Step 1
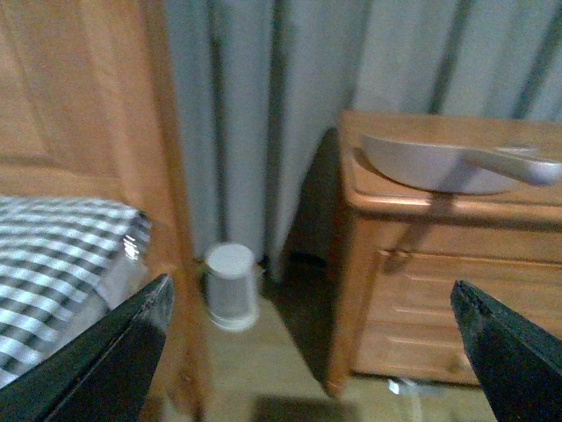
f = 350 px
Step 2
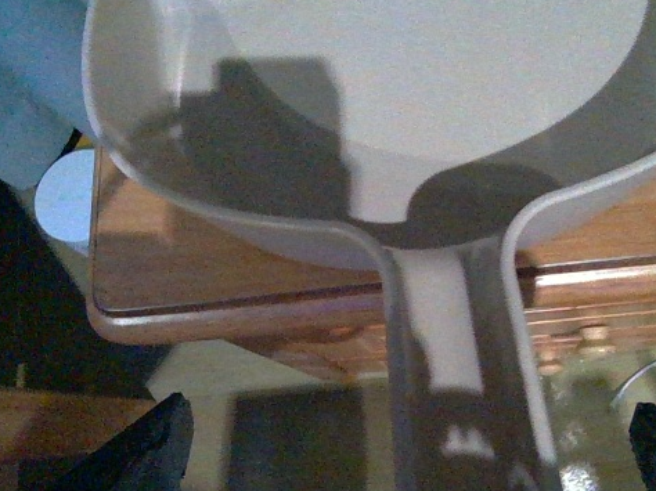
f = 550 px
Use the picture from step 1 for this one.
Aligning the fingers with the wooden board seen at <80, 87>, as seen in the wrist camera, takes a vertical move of 0.5 cm up.
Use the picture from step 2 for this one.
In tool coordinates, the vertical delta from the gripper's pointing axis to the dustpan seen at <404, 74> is 3.8 cm up.
